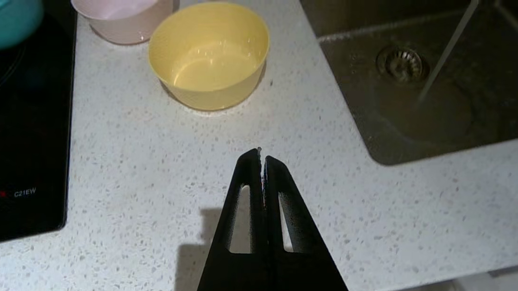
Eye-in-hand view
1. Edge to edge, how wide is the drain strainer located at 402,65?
roughly 93 mm
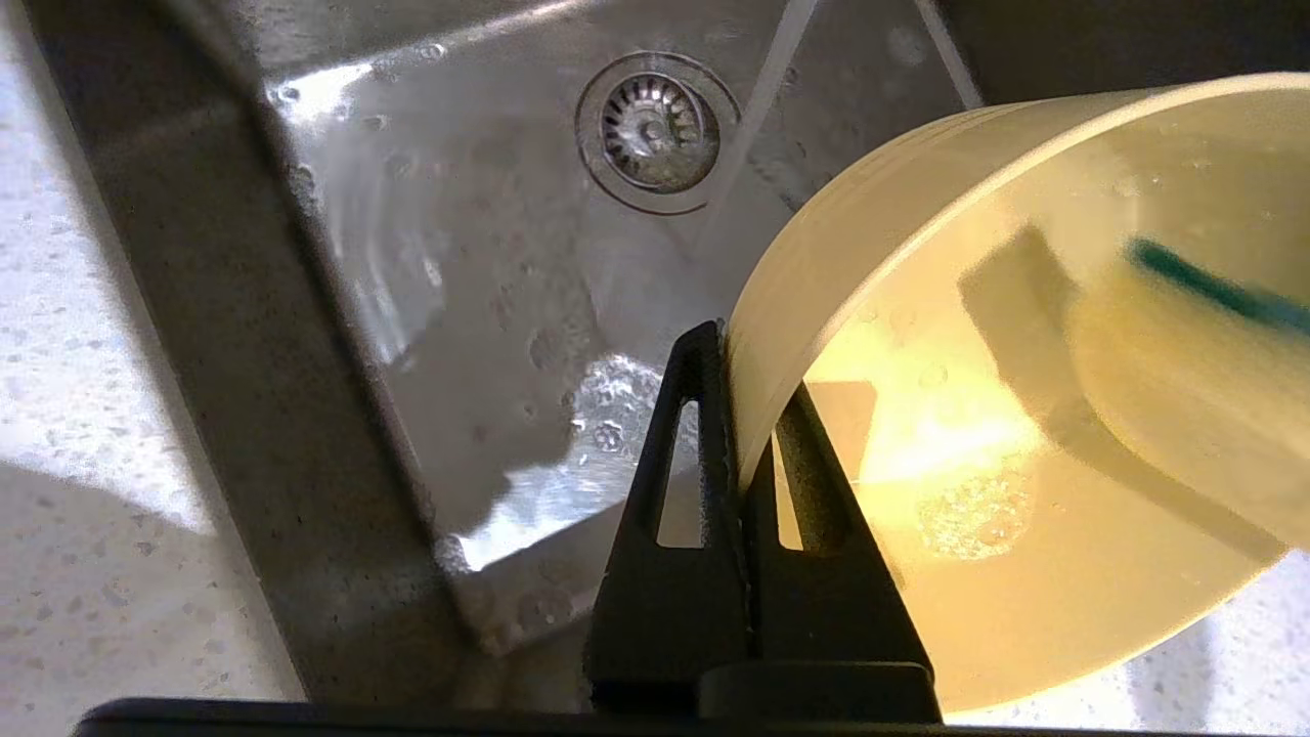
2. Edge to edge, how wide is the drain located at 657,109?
roughly 100 mm
